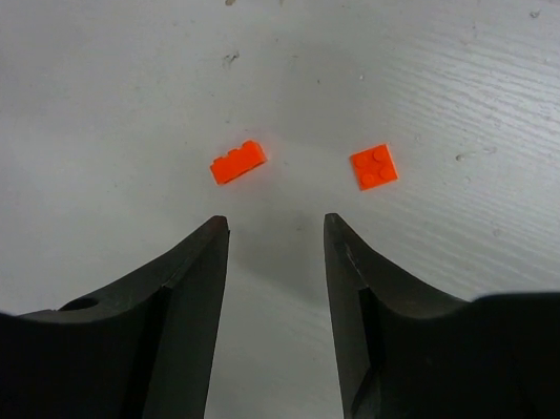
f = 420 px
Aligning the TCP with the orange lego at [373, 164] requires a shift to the right.
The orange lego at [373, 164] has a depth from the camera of 17.5 cm.
